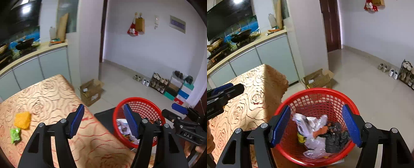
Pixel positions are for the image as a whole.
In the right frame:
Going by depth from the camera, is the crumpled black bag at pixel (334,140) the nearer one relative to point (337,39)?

yes

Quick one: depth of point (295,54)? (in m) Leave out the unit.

1.025

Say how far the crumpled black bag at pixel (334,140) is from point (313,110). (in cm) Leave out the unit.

14.4

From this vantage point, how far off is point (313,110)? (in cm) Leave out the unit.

31.0

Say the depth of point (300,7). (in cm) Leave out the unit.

65.5

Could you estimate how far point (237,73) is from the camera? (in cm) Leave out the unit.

90.0

